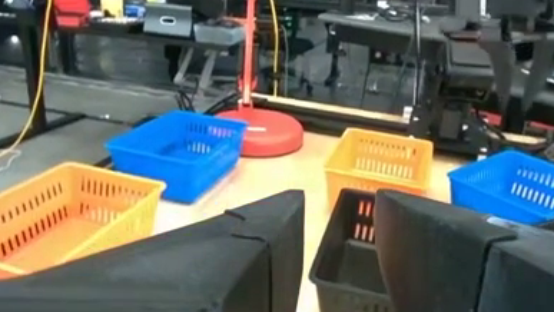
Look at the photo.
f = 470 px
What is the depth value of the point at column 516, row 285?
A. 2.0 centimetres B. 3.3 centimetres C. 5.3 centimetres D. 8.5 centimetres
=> C
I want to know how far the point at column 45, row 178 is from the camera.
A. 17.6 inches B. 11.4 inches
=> A
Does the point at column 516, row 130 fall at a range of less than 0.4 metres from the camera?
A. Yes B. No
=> B
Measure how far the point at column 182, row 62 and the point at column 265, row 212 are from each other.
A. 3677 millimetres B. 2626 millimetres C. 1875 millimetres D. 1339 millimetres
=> B
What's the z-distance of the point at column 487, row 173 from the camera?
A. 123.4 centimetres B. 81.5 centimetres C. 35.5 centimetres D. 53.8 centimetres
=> D
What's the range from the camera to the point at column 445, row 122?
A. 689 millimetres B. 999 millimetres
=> A
